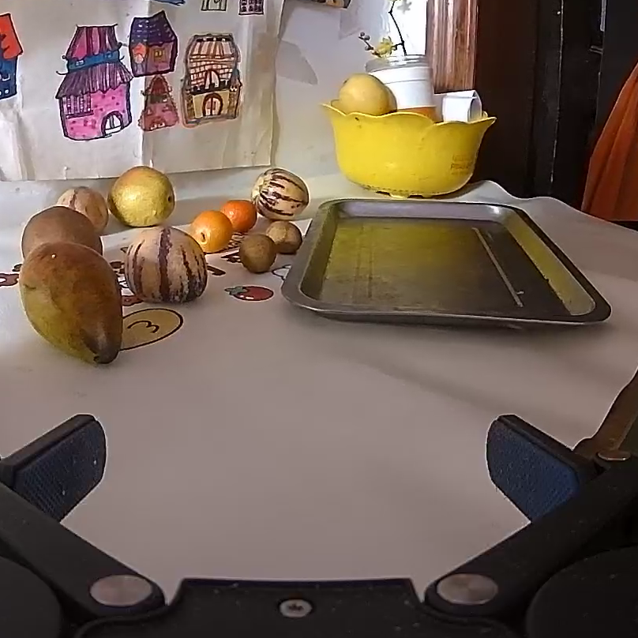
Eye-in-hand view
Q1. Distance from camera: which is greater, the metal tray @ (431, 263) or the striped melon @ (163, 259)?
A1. The metal tray.

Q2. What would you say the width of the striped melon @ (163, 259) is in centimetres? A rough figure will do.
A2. 5 cm.

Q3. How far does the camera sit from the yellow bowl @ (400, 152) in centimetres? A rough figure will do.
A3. 63 cm.

